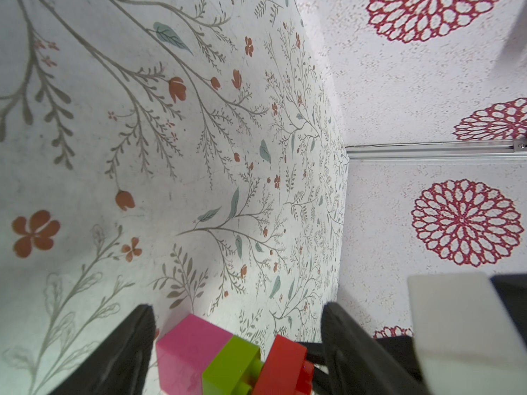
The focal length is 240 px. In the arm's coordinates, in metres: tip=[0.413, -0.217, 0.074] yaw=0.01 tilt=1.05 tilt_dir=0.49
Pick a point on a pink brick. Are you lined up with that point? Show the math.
Pink brick: pixel (190, 346)
Going straight down, the gripper lands at: (141, 275)
Gap right in the image ≈ 0.019 m
Gap up in the image ≈ -0.043 m
Image right, in the arm's axes = (cos(yaw), sin(yaw)) = (cos(0.01), sin(0.01)) = (1.000, 0.010)
Image up, in the arm's axes = (-sin(yaw), cos(yaw)) = (-0.010, 1.000)
Move = gap right × image right + gap up × image up = 0.019 × (1.000, 0.010) + (-0.043) × (-0.010, 1.000) = (0.019, -0.043) m
Target = tip + move = (0.413, -0.217) + (0.019, -0.043) = (0.432, -0.260) m
Distance to move = √(0.019² + (-0.043)²) = 0.047 m
Lined up (within 0.02 m)? 0.047 ≥ 0.02, so no
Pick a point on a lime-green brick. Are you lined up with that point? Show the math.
Lime-green brick: pixel (230, 375)
Going straight down, the gripper lands at: (141, 275)
Gap right in the image ≈ 0.018 m
Gap up in the image ≈ -0.044 m
Image right, in the arm's axes = (cos(yaw), sin(yaw)) = (cos(0.01), sin(0.01)) = (1.000, 0.010)
Image up, in the arm's axes = (-sin(yaw), cos(yaw)) = (-0.010, 1.000)
Move = gap right × image right + gap up × image up = 0.018 × (1.000, 0.010) + (-0.044) × (-0.010, 1.000) = (0.018, -0.044) m
Target = tip + move = (0.413, -0.217) + (0.018, -0.044) = (0.431, -0.261) m
Distance to move = √(0.018² + (-0.044)²) = 0.048 m
Lined up (within 0.02 m)? 0.048 ≥ 0.02, so no
